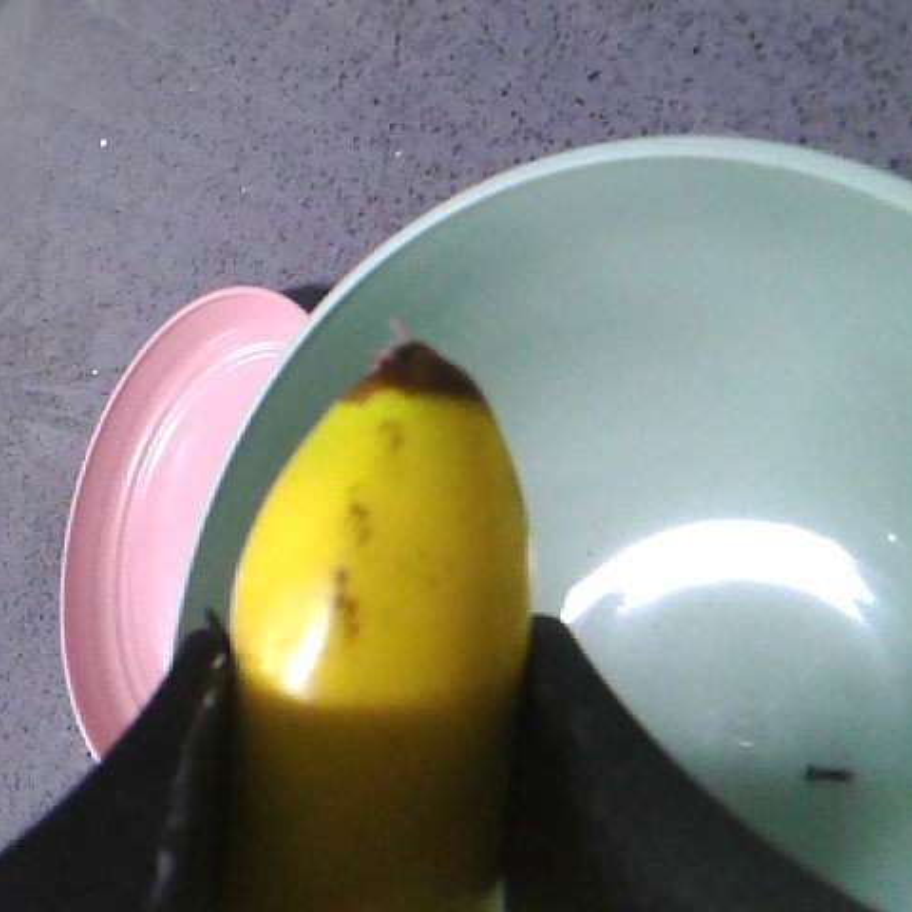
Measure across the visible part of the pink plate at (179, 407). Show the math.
Physical size ≈ 18.6 cm
Opposite edges: (71, 698), (236, 287)
Size in the image = √((236 − 71)² + (698 − 287)²) = 443 px
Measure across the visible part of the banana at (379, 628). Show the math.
Physical size ≈ 3.0 cm
Opposite edges: (230, 625), (527, 631)
Size in the image = √((527 − 230)² + (631 − 625)²) = 297 px
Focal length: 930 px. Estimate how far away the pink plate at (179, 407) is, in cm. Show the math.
Distance = focal length × physical size ÷ size in the image = 930 × 18.6 ÷ 443 = 39.0 cm
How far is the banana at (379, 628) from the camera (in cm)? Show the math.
Distance = focal length × physical size ÷ size in the image = 930 × 3.0 ÷ 297 = 9.4 cm
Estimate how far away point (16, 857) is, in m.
0.067
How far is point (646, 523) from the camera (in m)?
0.231
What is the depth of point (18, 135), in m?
0.709
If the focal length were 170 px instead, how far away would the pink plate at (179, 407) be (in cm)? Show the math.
Distance = focal length × physical size ÷ size in the image = 170 × 18.6 ÷ 443 = 7.1 cm
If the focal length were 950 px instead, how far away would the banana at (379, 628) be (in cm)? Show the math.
Distance = focal length × physical size ÷ size in the image = 950 × 3.0 ÷ 297 = 9.6 cm
